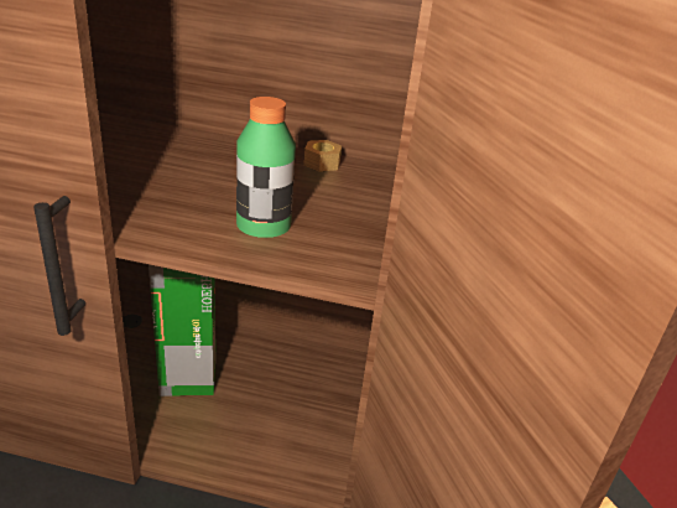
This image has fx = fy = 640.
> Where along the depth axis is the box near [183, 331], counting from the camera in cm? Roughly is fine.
74 centimetres
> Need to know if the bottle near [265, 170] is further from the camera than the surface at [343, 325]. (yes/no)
no
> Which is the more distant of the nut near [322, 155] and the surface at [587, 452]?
the nut near [322, 155]
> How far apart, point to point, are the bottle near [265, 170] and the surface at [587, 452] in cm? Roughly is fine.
34 centimetres
